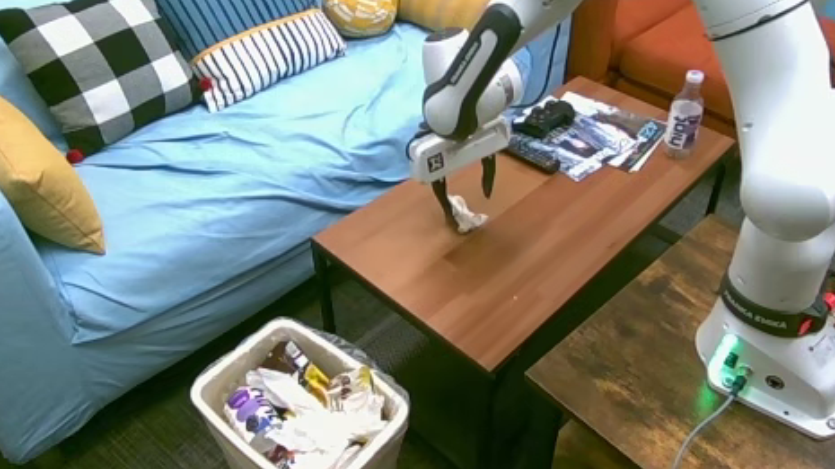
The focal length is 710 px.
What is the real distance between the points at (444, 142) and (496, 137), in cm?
11.3
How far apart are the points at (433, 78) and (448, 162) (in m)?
0.17
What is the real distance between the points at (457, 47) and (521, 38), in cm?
19.7
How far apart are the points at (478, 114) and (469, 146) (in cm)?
20.5
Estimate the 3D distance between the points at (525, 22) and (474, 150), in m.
0.37
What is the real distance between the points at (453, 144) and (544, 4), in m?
0.38
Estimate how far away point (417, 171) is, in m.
1.24
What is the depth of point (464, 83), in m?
1.03
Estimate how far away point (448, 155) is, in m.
1.25
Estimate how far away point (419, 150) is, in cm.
122.0
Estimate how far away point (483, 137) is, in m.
1.29
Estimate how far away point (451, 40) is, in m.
1.15
